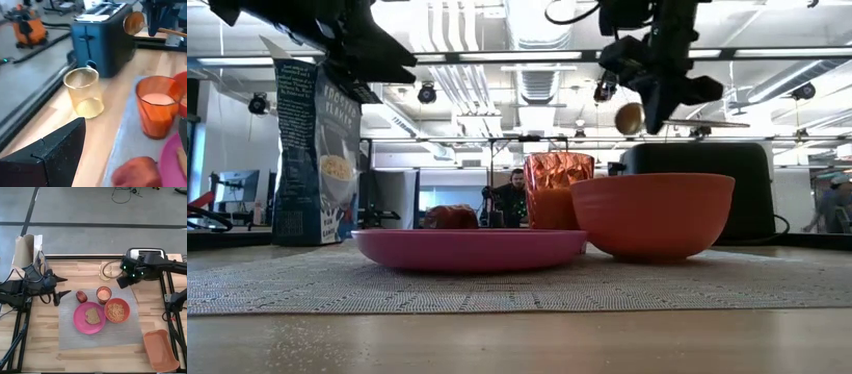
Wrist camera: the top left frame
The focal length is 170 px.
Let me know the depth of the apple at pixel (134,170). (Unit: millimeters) 248 mm
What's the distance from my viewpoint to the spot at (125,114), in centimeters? 41.4 cm
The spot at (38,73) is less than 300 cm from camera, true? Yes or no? Yes
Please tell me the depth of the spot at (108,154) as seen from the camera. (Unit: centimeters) 33.9 cm
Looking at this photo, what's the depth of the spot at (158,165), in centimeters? 27.7 cm
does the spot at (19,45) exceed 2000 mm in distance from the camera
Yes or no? Yes
